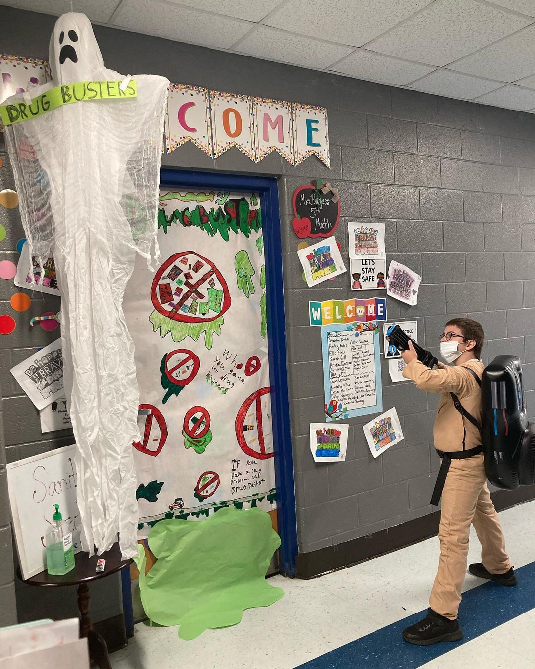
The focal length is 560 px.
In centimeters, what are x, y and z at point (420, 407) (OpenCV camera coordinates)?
(96, 45, 351)

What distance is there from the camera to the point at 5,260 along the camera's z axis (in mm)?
2250

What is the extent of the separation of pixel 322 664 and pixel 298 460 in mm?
998

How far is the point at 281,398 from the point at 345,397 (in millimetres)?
385

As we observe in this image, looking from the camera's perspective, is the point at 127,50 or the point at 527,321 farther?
the point at 527,321

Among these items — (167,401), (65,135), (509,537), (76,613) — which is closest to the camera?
(65,135)

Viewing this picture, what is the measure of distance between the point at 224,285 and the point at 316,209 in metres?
0.66

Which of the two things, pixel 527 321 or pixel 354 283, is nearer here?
pixel 354 283

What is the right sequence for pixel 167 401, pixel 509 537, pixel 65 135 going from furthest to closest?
pixel 509 537, pixel 167 401, pixel 65 135

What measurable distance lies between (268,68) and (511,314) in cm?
238

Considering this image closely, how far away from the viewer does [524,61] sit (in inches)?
123

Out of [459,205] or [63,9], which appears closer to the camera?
[63,9]

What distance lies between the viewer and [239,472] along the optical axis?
3.03 m

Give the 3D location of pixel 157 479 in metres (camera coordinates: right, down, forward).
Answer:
(-0.55, 0.73, 2.80)

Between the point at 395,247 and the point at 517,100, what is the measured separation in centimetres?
147

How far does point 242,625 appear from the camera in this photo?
265 centimetres

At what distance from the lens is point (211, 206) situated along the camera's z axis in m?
2.90

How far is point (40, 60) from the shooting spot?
7.52 feet

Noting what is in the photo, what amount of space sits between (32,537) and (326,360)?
171 centimetres

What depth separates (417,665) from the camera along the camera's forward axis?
7.55 ft

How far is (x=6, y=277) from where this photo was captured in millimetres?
2254

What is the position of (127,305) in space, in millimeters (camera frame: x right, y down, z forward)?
(-671, -139, 2689)

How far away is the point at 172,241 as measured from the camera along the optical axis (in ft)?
9.22
